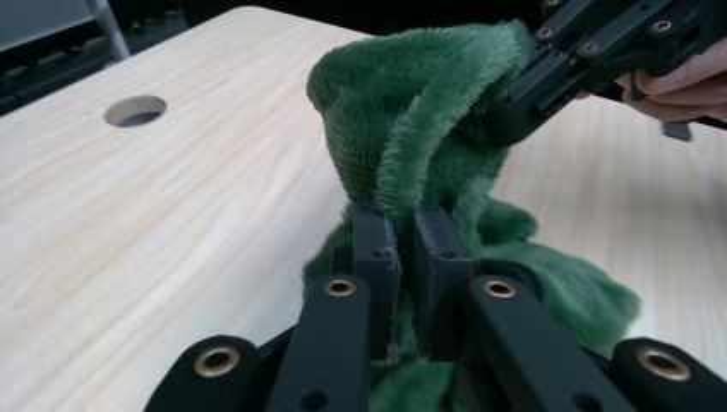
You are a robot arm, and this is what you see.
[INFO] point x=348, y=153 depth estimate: 116 mm
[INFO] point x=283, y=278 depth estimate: 218 mm
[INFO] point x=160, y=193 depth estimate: 260 mm
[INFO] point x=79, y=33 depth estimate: 1690 mm
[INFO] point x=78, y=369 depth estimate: 179 mm
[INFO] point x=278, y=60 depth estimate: 394 mm
